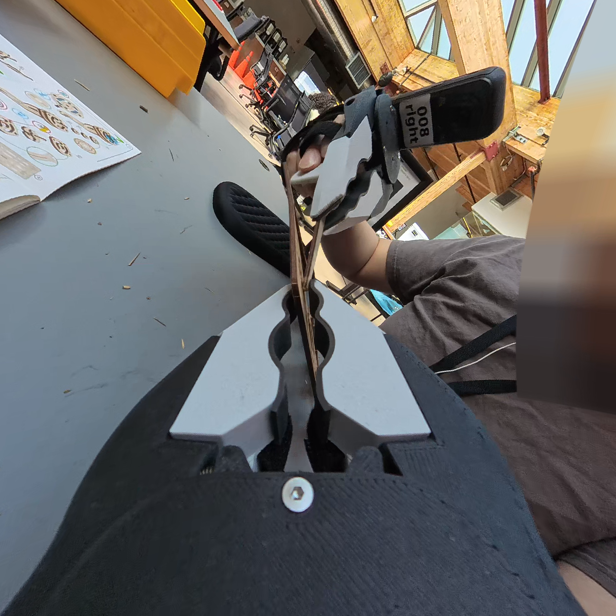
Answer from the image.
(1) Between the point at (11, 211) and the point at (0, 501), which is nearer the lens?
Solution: The point at (0, 501) is the nearer one.
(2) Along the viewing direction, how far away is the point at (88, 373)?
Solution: It's roughly 133 mm from the lens.
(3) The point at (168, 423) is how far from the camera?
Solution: Somewhere near 67 mm.
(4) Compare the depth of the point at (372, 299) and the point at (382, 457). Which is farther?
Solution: The point at (372, 299) is deeper.
